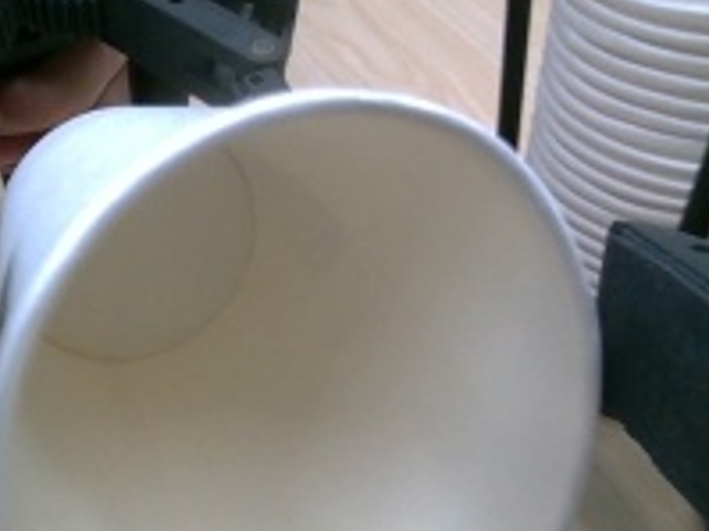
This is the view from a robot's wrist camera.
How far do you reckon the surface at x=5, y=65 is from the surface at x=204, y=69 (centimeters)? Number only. 5.2
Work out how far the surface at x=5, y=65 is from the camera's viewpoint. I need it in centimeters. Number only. 17.0
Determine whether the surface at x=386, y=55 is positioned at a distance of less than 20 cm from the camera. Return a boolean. False
